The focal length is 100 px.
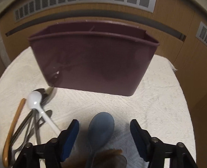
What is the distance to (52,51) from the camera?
0.11 metres

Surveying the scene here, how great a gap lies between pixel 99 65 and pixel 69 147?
10.4 cm

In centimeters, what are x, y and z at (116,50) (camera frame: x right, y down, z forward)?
(1.5, -3.9, 10.8)

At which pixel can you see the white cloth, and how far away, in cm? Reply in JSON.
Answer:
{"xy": [160, 114], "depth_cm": 14.6}

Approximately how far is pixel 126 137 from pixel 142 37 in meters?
0.17

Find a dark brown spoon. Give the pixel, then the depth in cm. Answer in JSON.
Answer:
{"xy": [110, 166], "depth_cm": 9.0}

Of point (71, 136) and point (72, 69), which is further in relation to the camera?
point (72, 69)

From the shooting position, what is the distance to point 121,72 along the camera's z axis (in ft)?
0.43

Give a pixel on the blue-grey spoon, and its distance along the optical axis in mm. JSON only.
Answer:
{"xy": [101, 130], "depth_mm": 113}

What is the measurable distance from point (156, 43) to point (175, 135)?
6.05 inches

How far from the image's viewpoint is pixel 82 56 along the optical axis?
0.390 feet

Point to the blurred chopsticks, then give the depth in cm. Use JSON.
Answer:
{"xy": [74, 163], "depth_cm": 8.9}

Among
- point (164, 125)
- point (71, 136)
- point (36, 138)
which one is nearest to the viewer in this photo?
point (71, 136)

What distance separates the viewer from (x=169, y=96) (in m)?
0.18

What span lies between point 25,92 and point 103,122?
18.0 cm

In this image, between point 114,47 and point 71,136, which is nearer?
point 71,136

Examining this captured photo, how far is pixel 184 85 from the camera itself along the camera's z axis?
37.4 cm

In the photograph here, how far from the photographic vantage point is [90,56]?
11.8 cm

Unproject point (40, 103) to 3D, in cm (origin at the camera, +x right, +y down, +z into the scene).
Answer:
(-10.6, 2.9, 13.6)

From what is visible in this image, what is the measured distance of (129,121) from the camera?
0.14m

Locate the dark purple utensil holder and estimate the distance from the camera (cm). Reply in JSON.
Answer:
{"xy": [94, 58], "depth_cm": 11.9}

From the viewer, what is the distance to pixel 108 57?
0.12m
